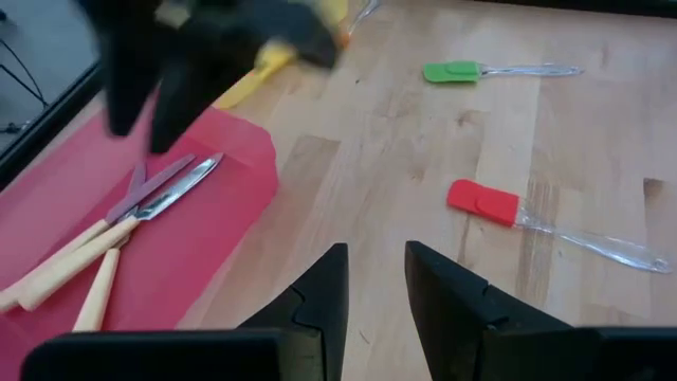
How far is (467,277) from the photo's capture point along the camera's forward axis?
7.9 centimetres

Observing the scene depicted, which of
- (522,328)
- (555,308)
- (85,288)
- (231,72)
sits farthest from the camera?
(85,288)

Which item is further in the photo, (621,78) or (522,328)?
(621,78)

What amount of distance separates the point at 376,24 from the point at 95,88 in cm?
39.3

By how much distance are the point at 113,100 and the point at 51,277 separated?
20.3 cm

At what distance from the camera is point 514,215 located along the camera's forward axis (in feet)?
0.974

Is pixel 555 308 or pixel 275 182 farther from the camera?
pixel 275 182

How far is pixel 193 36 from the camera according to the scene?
0.558 ft

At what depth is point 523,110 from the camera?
1.192ft

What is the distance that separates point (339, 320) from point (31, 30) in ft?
10.488

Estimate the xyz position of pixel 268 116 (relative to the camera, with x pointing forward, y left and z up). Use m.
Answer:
(0.400, 0.085, 0.090)

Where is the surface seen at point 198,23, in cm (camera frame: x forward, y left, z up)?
(16.8, 7.1, 8.4)

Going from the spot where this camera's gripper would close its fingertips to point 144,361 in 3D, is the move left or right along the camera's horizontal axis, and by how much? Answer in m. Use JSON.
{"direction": "left", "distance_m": 0.031}

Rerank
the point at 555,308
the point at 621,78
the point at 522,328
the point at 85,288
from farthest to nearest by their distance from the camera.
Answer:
1. the point at 621,78
2. the point at 85,288
3. the point at 555,308
4. the point at 522,328

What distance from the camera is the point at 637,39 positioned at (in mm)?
398

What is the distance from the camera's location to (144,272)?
0.311 m

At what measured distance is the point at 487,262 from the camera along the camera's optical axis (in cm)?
28.3

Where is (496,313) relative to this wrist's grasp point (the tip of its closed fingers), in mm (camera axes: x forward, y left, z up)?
(-47, -18, -3)

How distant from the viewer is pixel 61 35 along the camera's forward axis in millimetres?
2188

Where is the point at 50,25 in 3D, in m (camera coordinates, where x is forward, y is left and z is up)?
(2.257, 1.935, 1.117)

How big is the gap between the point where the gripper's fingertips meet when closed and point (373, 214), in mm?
210

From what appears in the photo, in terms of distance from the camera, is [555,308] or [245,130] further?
[245,130]

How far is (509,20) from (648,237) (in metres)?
0.310

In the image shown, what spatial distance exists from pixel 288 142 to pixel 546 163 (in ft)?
0.857

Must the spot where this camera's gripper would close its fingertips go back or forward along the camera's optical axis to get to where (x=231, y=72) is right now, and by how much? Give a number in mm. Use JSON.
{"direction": "forward", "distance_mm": 79}

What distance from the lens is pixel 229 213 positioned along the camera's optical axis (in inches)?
13.17

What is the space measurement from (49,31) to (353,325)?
298.4cm
